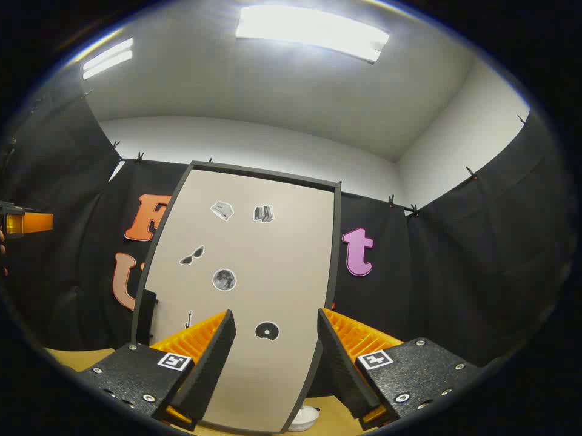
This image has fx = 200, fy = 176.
[INFO] the cabinet near x=249, y=290 depth value: 0.312 m
[INFO] deeper of pixel x=305, y=81 and pixel x=226, y=229: pixel x=305, y=81
[INFO] straight-line distance the cabinet near x=249, y=290 to the dark handle near x=147, y=314: 0.223 m
[INFO] extra camera distance pixel x=313, y=114 compared to pixel x=194, y=260: 1.405 m
[INFO] nearest pick (the dark handle near x=147, y=314, pixel x=298, y=162): the dark handle near x=147, y=314
[INFO] depth reading for pixel x=176, y=306: 0.282 m
[INFO] range to pixel x=248, y=178: 0.436 m
